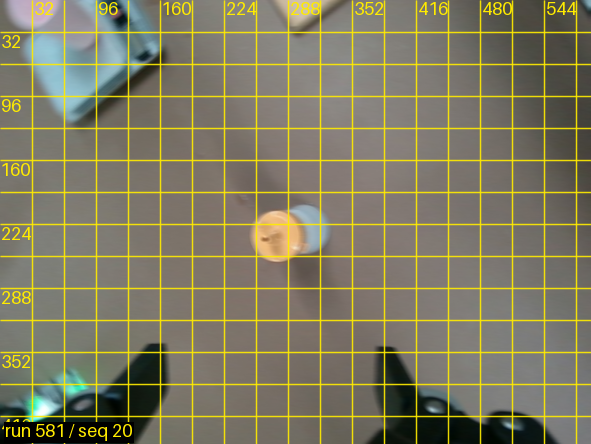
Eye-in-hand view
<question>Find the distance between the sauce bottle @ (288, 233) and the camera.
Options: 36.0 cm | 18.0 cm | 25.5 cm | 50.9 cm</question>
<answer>36.0 cm</answer>
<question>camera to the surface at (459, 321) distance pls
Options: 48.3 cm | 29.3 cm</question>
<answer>48.3 cm</answer>
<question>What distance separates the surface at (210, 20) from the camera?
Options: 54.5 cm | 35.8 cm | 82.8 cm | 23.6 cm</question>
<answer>54.5 cm</answer>
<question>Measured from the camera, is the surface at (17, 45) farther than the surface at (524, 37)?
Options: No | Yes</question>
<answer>Yes</answer>
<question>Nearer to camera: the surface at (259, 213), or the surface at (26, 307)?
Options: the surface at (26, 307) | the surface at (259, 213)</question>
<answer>the surface at (259, 213)</answer>
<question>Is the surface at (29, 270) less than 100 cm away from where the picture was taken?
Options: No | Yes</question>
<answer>Yes</answer>
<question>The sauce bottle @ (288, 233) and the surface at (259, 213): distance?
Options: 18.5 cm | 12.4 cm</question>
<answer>18.5 cm</answer>
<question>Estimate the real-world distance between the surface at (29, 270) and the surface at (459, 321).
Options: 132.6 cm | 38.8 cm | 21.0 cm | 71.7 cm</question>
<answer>71.7 cm</answer>
